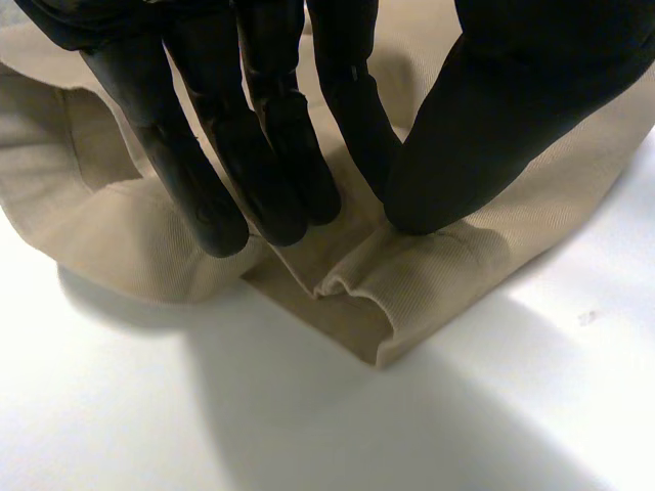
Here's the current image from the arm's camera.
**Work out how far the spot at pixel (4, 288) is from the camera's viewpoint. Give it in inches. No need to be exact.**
14 in

